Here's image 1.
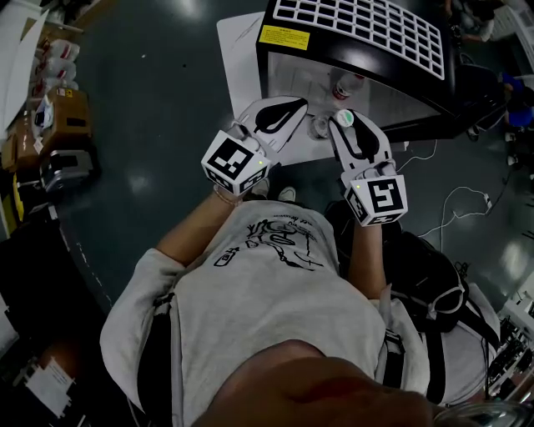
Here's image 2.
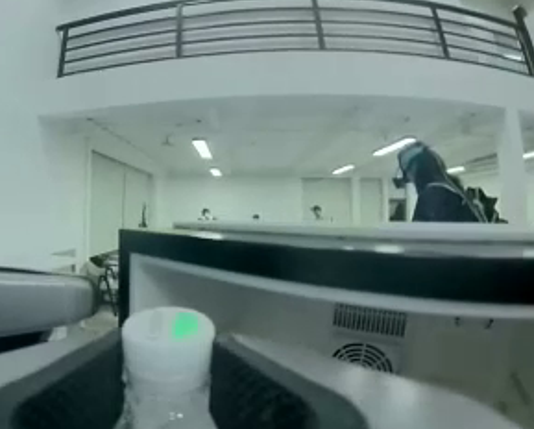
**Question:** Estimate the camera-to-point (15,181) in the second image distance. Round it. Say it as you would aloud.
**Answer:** Two hundred eleven centimetres

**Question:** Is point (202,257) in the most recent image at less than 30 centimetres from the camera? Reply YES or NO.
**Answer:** YES

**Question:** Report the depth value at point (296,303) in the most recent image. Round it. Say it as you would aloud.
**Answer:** Thirty-nine centimetres

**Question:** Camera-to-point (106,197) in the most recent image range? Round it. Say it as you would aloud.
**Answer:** Four hundred forty-nine centimetres

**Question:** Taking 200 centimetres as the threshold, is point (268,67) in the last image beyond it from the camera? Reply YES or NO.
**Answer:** YES

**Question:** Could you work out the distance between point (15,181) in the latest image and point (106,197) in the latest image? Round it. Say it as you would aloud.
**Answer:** Two hundred forty centimetres

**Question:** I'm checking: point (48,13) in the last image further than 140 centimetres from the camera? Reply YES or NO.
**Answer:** YES

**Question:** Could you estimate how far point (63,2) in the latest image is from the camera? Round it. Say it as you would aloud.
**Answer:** Two hundred fifty centimetres

